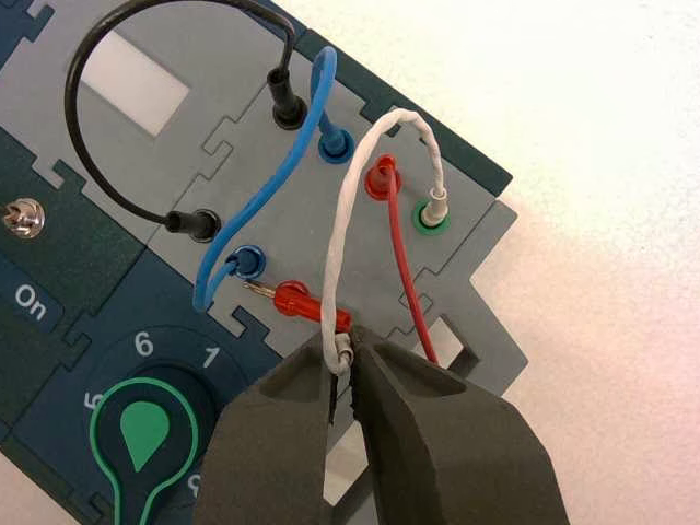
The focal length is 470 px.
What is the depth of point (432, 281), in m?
0.178
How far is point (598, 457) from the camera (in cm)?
25.1
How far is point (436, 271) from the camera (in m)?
0.177
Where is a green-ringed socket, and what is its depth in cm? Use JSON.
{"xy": [431, 230], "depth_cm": 17.7}
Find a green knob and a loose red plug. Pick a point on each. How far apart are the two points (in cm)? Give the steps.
Green knob: pixel (142, 432), depth ≈ 16.8 cm
Loose red plug: pixel (291, 299), depth ≈ 17.4 cm
Gap across the image ≈ 7.2 cm
Depth gap = 17.4 - 16.8 = 0.6 cm
Total distance = √(gap across the image² + depth gap²) = √(7.2² + 0.6²) = 7.2 cm
